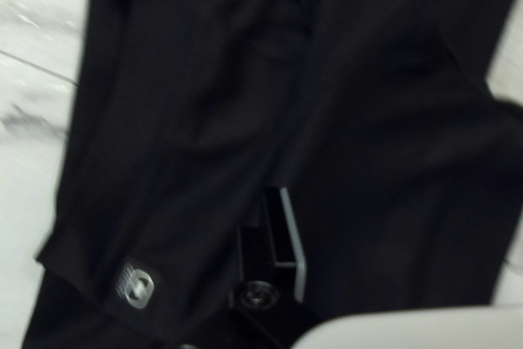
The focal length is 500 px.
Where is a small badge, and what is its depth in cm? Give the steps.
Pixel: (135, 280)
Edges: (119, 279), (151, 294)
Apparent span = √((151 − 119)² + (294 − 279)²) = 35 px
Actual span ≈ 1.8 cm
Distance from the camera = focal length × actual span ÷ apparent span = 500 × 1.8 ÷ 35 = 25.7 cm
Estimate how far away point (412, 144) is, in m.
0.244
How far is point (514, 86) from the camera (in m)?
0.248
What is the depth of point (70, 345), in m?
0.259
